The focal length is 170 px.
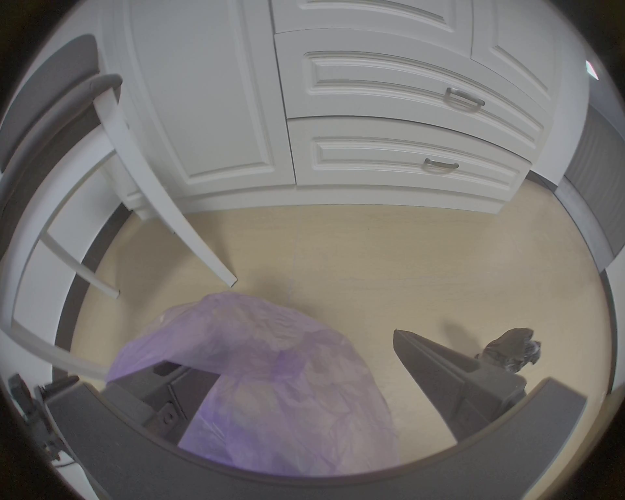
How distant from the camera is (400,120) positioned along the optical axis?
0.285 metres

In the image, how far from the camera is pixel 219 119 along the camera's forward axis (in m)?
0.299

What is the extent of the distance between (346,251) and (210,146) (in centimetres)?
44.7

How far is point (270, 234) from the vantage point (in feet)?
1.533

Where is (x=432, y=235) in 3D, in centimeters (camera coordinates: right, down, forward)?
(34.7, -4.3, 42.2)

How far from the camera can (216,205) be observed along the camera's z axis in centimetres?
53.6

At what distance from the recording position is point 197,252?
0.261 meters

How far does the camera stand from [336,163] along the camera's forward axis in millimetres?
398

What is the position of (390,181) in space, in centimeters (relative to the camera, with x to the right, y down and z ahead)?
(21.7, -19.2, 42.1)

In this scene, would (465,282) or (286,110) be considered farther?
(465,282)

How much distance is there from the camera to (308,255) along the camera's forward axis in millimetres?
418

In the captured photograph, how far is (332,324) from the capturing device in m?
0.319

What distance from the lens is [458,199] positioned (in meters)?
0.440

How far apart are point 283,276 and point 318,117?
36.4 cm

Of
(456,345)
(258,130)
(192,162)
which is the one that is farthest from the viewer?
(192,162)

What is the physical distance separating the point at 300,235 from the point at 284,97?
0.330 meters

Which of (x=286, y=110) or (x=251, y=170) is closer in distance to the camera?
(x=286, y=110)

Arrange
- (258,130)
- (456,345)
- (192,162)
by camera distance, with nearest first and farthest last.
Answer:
(456,345) → (258,130) → (192,162)

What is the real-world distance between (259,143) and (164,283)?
46.7 centimetres

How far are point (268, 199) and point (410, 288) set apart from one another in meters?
0.468

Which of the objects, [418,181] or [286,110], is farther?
[418,181]

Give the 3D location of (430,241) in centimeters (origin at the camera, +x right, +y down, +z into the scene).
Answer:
(33.0, -2.7, 41.3)

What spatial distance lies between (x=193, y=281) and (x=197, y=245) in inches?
7.92
